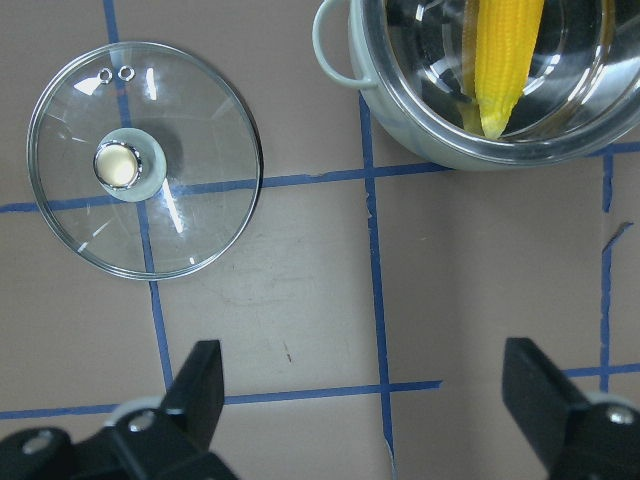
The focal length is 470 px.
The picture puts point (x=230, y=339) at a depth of 507 millimeters.
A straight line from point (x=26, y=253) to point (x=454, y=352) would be 468 millimeters long.
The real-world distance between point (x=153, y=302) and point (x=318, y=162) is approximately 232 millimeters.
